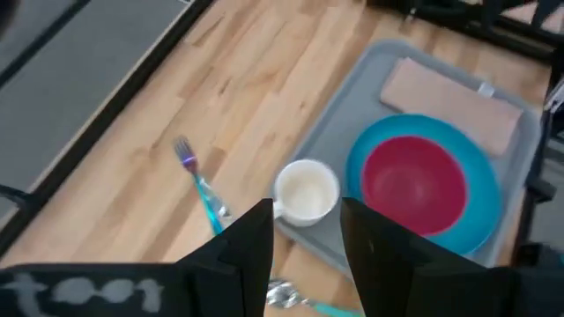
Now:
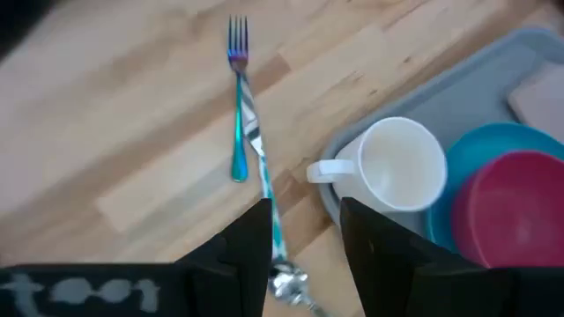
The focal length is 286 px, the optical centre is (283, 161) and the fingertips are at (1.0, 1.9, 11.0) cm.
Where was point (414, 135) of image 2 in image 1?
[308, 167]
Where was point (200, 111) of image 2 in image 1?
[179, 208]
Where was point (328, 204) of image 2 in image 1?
[285, 231]
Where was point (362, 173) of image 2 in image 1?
[286, 207]
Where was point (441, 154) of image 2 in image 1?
[328, 172]
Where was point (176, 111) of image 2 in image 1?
[164, 216]
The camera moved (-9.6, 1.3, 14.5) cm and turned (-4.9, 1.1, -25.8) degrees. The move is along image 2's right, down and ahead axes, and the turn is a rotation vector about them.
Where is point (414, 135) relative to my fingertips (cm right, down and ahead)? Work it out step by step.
Same point in image 1: (308, 167)
Lens distortion: small
Corrected for the turn = (308, 167) rotated by (4.9, -1.1, 25.8) degrees = (303, 152)
Parallax in x = 303 - 414 = -111 px
Pixels from centre = 303 - 283 = 20 px
Depth = (focal length × move right - pixels from centre × move ahead) / parallax = (286 × (-9.6) - 20 × 14.5) / (-111) = (-2745.6 - 290) / (-111) = -3035.6 / (-111) = 27.3 cm
Right of the camera = (x - centre x) × depth / focal length = (414 - 283) × 27.3 / 286 = 12.5 cm
Down from the camera = (y - centre y) × depth / focal length = (135 - 161) × 27.3 / 286 = -2.5 cm
Offset = (right, down, depth) - fingertips = (12.5, -2.5, 27.3) - (1.0, 1.9, 11.0) = (11.5, -4.4, 16.3) cm
Is that point where the fingertips would close? no
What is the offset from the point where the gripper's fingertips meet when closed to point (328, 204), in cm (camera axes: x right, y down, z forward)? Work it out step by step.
Same point in image 1: (285, 231)
Lens distortion: small
Corrected for the turn = (285, 231) rotated by (4.9, -1.1, 25.8) degrees = (255, 199)
Parallax in x = 255 - 328 = -73 px
Pixels from centre = 255 - 283 = -28 px
Depth = (focal length × move right - pixels from centre × move ahead) / parallax = (286 × (-9.6) - (-28) × 14.5) / (-73) = (-2745.6 - (-406)) / (-73) = -2339.6 / (-73) = 32.0 cm
Right of the camera = (x - centre x) × depth / focal length = (328 - 283) × 32.0 / 286 = 5.0 cm
Down from the camera = (y - centre y) × depth / focal length = (204 - 161) × 32.0 / 286 = 4.8 cm
Offset = (right, down, depth) - fingertips = (5.0, 4.8, 32.0) - (1.0, 1.9, 11.0) = (4.0, 2.9, 21.0) cm
Is that point where the fingertips would close? no
